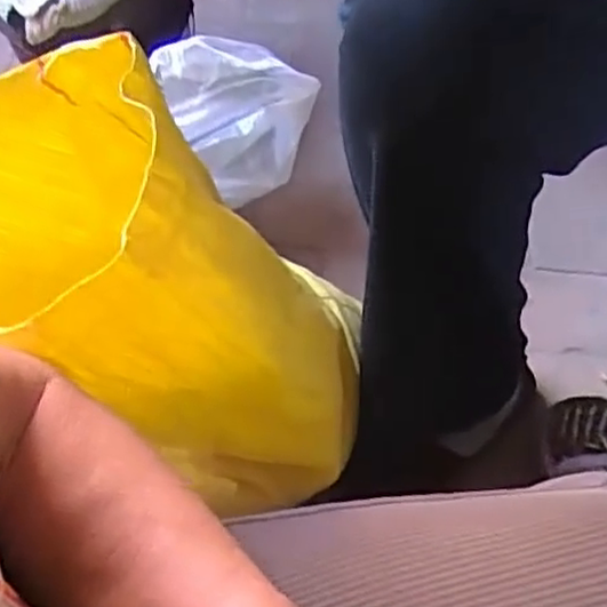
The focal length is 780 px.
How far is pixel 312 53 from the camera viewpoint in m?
1.297

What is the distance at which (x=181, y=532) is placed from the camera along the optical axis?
0.305 meters

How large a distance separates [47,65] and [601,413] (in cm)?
59.9

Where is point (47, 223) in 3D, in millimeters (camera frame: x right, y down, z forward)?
(-227, -71, 682)

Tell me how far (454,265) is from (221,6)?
0.769m

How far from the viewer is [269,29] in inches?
50.36

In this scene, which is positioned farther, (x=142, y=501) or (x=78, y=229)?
(x=78, y=229)

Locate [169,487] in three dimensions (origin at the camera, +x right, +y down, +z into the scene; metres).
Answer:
(-0.054, 0.074, 0.317)

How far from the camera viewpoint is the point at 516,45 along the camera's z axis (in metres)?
0.693

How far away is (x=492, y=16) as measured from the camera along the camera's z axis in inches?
25.73

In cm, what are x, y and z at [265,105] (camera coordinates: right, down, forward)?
(-4.3, -22.8, 88.0)

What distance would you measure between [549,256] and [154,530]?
0.706 meters

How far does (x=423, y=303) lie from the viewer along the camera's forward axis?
732 millimetres

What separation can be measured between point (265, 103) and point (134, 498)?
64.4 cm

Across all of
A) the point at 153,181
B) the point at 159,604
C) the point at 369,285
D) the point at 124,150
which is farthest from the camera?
the point at 369,285

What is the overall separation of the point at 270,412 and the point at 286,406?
1.2 cm

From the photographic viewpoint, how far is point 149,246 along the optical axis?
0.371 metres

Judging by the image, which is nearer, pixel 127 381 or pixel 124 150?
pixel 127 381

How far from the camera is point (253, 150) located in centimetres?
92.3

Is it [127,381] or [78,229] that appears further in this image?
[78,229]

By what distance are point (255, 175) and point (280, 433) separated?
431 millimetres

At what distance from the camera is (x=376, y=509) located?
0.377 metres

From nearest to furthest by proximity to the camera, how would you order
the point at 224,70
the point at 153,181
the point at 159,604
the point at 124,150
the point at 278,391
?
the point at 159,604 → the point at 153,181 → the point at 278,391 → the point at 124,150 → the point at 224,70
